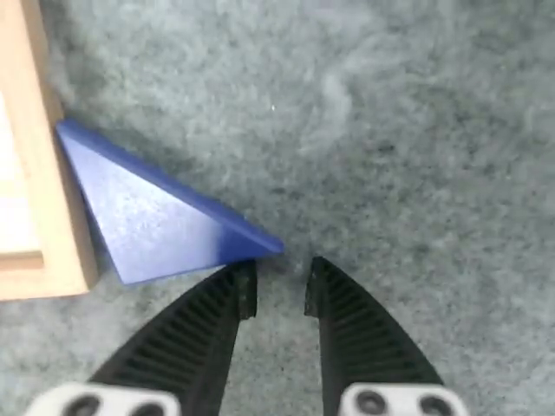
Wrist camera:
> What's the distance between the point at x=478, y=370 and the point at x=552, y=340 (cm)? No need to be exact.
3 centimeters.
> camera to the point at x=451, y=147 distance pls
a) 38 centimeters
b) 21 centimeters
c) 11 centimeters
c
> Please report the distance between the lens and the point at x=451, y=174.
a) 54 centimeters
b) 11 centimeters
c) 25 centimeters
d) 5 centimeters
b
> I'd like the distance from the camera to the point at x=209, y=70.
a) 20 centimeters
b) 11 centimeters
b
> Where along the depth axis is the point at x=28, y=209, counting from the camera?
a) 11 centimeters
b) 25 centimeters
a
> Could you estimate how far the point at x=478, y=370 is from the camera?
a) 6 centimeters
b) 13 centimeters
b
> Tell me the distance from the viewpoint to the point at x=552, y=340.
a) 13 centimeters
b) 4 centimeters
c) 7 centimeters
a
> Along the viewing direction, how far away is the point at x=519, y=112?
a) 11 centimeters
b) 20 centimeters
a
